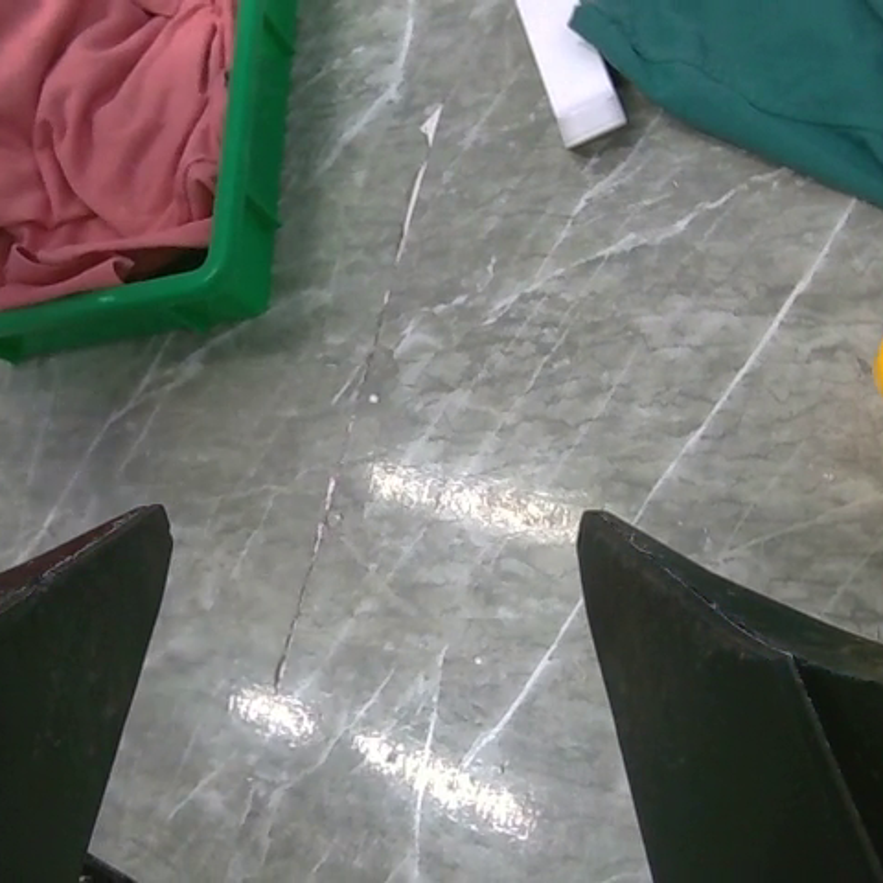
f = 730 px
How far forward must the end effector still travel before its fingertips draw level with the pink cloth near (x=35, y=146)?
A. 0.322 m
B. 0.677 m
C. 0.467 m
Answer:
A
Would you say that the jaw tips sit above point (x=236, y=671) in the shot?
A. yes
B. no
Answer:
A
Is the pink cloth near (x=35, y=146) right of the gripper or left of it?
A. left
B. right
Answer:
A
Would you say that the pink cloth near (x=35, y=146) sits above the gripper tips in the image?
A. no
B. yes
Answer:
B
